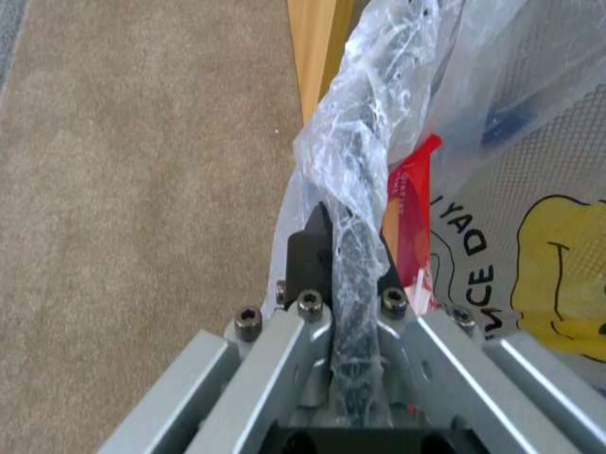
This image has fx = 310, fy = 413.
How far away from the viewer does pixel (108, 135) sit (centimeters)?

roughly 55.3 centimeters

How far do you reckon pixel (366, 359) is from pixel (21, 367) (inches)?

roughly 19.8 inches

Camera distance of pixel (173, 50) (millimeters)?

roughly 660 millimeters

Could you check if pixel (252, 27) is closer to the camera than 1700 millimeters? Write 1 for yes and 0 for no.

1

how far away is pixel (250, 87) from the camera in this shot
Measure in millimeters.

roughly 652 millimeters

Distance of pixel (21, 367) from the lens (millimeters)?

roughly 401 millimeters

